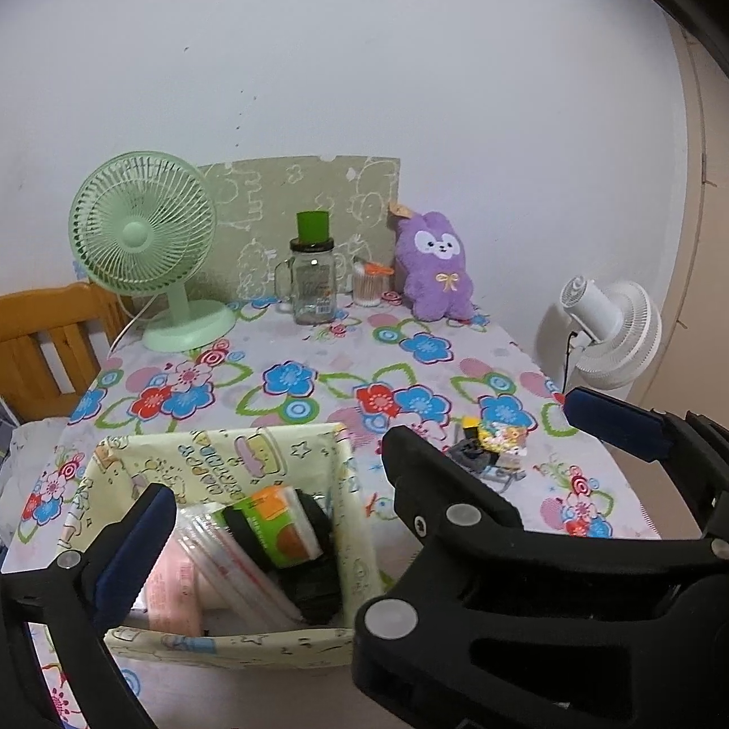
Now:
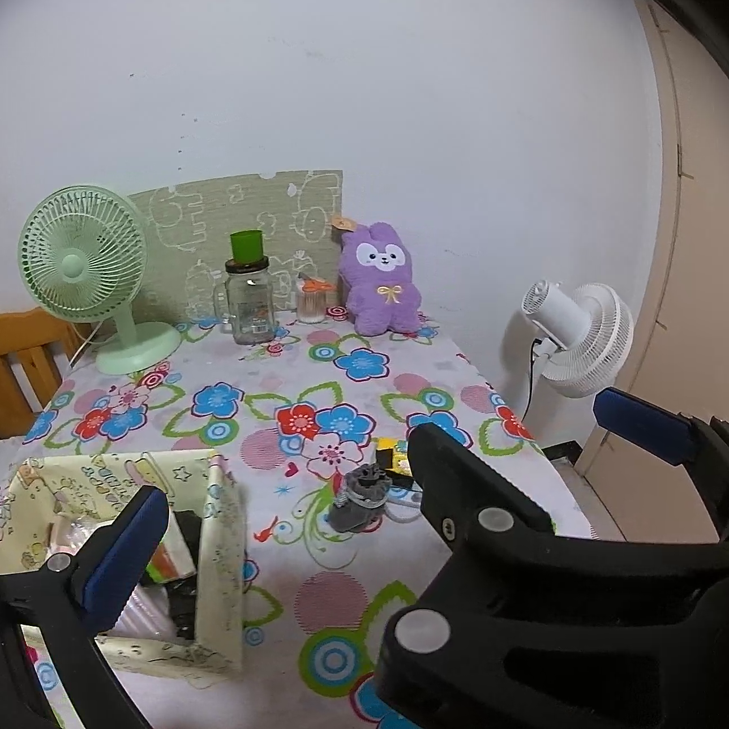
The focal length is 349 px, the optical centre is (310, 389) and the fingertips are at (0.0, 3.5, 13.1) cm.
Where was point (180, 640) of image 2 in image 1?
[318, 628]
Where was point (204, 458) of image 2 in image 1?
[330, 431]
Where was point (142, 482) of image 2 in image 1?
[251, 460]
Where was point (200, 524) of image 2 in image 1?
[334, 501]
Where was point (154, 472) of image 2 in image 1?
[269, 449]
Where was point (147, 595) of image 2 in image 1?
[271, 581]
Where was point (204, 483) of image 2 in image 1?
[323, 458]
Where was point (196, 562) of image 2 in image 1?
[327, 542]
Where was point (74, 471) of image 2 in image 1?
[168, 451]
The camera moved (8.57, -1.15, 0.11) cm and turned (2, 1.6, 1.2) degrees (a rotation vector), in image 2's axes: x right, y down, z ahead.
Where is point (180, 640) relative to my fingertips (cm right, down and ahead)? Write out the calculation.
Same point in image 1: (318, 628)
Lens distortion: too large to triangulate
Depth ≈ 18.7 cm
Right of the camera ≈ -9.2 cm
Down from the camera ≈ 17.7 cm
From the fingertips = (right, down, depth) - fingertips = (-9.2, 17.7, 18.7) - (0.0, 3.5, 13.1) = (-9.2, 14.2, 5.6) cm
Is that point where the fingertips would close? no
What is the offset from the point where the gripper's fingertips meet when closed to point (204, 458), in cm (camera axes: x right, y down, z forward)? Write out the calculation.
Same point in image 1: (330, 431)
Lens distortion: small
Corrected for the turn = (330, 431) rotated by (-2, -1.6, -1.2) degrees = (321, 443)
Parallax in x = 321 - 204 = 117 px
Pixels from centre = 321 - 310 = 11 px
Depth = (focal length · move right - pixels from centre · move ahead) / parallax = (349 · 8.57 - 11 · 0.11) / 117 = (2990.93 - 1.21) / 117 = 2989.72 / 117 = 25.6 cm
Right of the camera ≈ -8.1 cm
Down from the camera ≈ 5.3 cm
From the fingertips = (right, down, depth) - fingertips = (-8.1, 5.3, 25.6) - (0.0, 3.5, 13.1) = (-8.1, 1.8, 12.5) cm
Is that point where the fingertips would close? no
